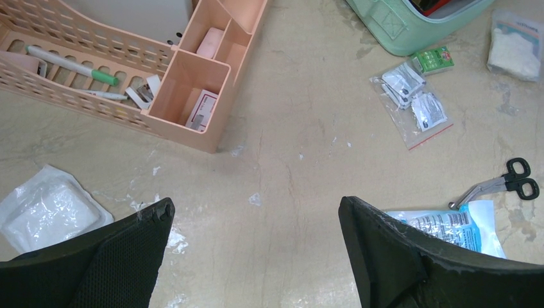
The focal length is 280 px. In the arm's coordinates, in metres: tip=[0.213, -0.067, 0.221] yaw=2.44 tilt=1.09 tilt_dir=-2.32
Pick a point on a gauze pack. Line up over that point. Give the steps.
Gauze pack: pixel (45, 212)
Where the gripper would land: (253, 218)
Error right in the image ~ -0.241 m
Error up in the image ~ 0.005 m
Image right, in the arm's axes = (cos(yaw), sin(yaw)) = (cos(2.44), sin(2.44)) = (-0.764, 0.645)
Image up, in the arm's axes = (-sin(yaw), cos(yaw)) = (-0.645, -0.764)
Move = error right * image right + error up * image up = -0.241 * (-0.764, 0.645) + 0.005 * (-0.645, -0.764) = (0.181, -0.159) m
Target = tip + move = (0.213, -0.067) + (0.181, -0.159) = (0.394, -0.226) m
Distance to move = sqrt(0.181**2 + (-0.159)**2) = 0.241 m
Lined up already (within 0.02 m)? 0.241 >= 0.02, so no
